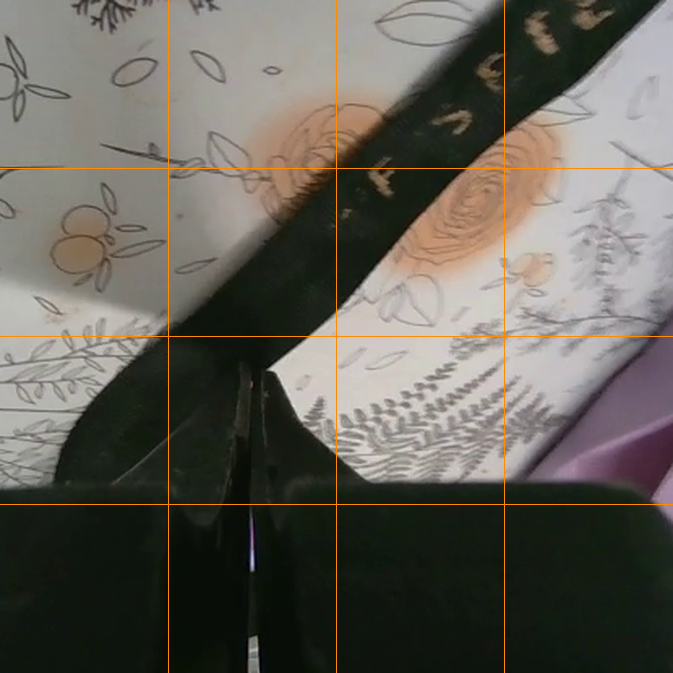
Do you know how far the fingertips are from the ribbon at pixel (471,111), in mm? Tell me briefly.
Around 75 mm, I'd say.
